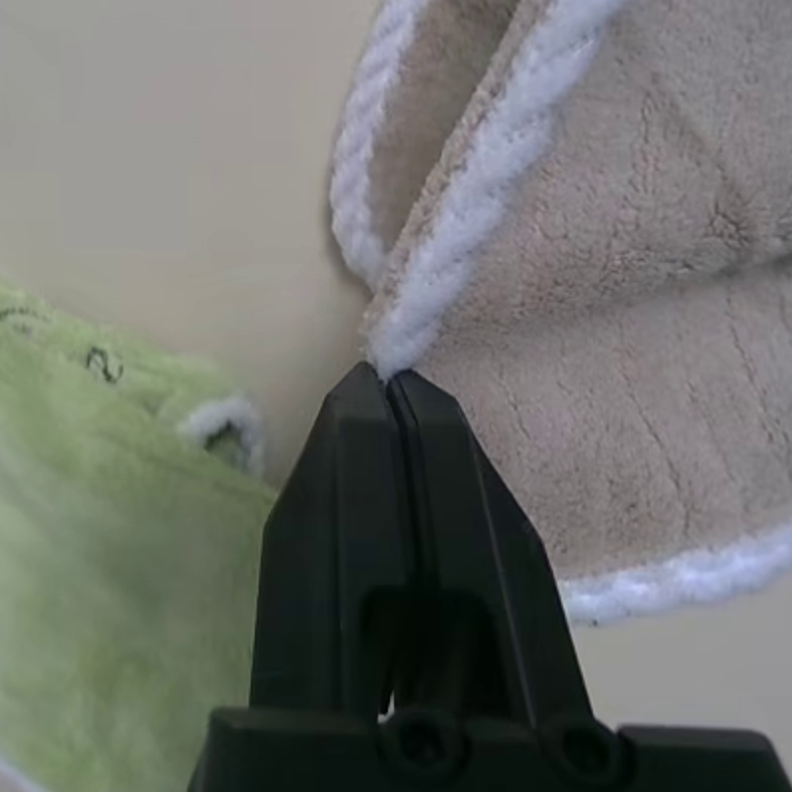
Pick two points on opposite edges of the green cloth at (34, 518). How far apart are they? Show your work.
True size ≈ 13.9 cm
Endpoints: (1, 766), (63, 314)
Apparent size = sqrt((63 - 1)^2 + (766 - 314)^2) = 456 px
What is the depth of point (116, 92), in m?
0.216
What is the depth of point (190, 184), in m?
0.217
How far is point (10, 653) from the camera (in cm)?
23.1
